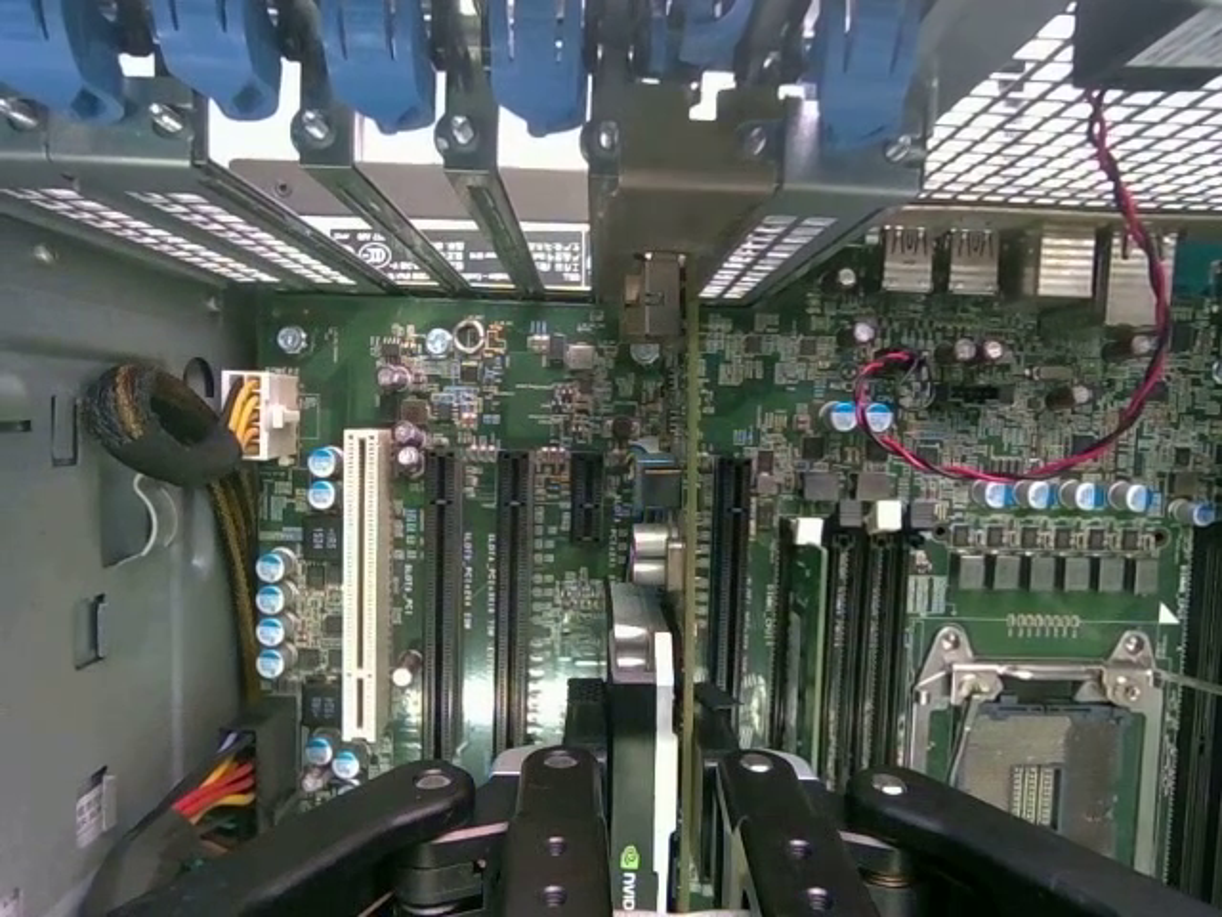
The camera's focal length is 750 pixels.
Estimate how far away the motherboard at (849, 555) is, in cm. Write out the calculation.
Actual size ≈ 27.3 cm
Edge pixels: (263, 549), (1193, 560)
Size in the image = √((1193 - 263)² + (560 - 549)²) = 930 px
Depth = focal length × actual size / size in the image = 750 × 27.3 / 930 = 22.0 cm
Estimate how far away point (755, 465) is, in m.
0.217
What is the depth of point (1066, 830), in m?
0.224
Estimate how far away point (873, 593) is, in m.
0.217
